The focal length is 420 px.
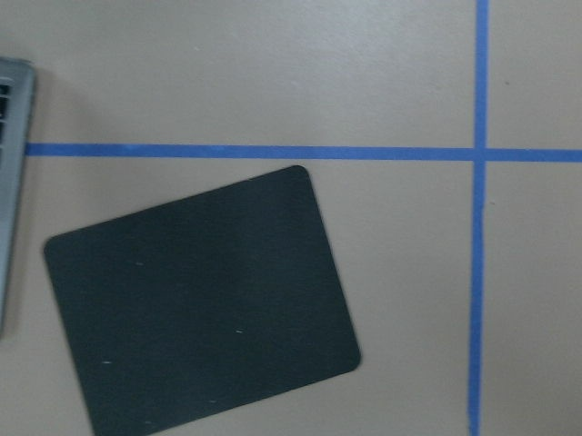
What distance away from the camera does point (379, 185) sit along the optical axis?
32.0 cm

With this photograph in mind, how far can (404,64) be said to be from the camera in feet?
1.057

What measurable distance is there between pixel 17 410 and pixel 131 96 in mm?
248

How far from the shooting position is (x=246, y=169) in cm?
31.7

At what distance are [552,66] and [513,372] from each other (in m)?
0.240

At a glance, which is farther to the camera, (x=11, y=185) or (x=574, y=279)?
(x=574, y=279)

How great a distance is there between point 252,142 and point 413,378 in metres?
0.217

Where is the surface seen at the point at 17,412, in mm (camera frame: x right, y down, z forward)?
(-203, 146, 309)

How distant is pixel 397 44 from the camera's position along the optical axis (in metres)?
0.322

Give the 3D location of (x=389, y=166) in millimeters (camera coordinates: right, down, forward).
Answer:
(75, -38, 321)

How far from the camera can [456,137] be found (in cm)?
32.3

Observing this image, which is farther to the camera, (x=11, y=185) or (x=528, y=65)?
(x=528, y=65)

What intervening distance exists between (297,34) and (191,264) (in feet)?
0.633

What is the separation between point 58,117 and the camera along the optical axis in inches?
12.34

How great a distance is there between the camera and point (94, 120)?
31.4cm

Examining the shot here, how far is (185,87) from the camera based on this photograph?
0.317m

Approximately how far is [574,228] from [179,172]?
1.007 feet

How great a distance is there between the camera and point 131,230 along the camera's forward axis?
1.028 feet

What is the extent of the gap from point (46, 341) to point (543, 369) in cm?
37.7

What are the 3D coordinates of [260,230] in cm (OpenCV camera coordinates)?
(-2.3, 1.0, 31.6)
